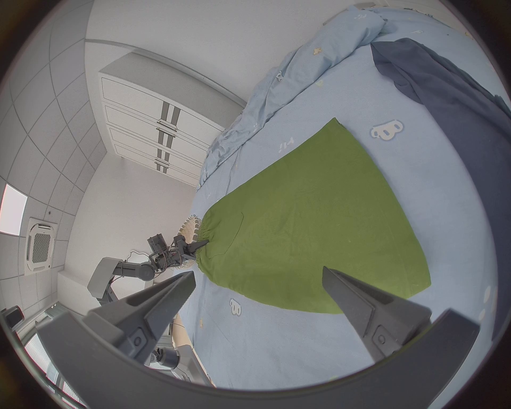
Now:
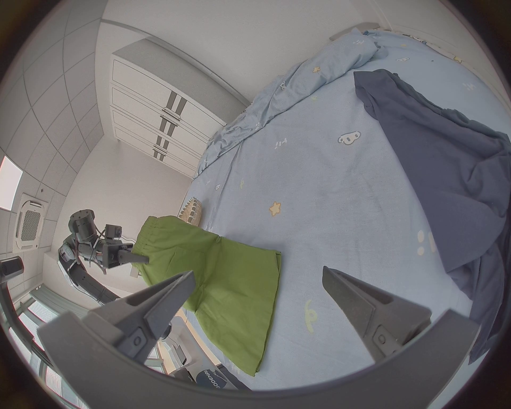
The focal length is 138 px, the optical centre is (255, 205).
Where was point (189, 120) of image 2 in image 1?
[186, 129]
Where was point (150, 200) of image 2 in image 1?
[158, 213]
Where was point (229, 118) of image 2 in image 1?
[227, 123]
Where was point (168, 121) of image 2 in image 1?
[165, 133]
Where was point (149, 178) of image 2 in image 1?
[155, 192]
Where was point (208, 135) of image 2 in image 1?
[208, 142]
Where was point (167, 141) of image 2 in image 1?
[167, 153]
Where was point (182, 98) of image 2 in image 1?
[175, 108]
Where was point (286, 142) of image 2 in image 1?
[293, 143]
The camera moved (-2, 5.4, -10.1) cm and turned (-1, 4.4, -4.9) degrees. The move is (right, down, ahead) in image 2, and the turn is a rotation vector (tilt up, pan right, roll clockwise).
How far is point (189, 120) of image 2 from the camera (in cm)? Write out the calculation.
In image 1: (186, 129)
Lens distortion: too large to triangulate
Depth by eye ≈ 127.1 cm
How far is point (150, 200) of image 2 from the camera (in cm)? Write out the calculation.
In image 1: (158, 213)
Lens distortion: too large to triangulate
Depth by eye ≈ 244.7 cm
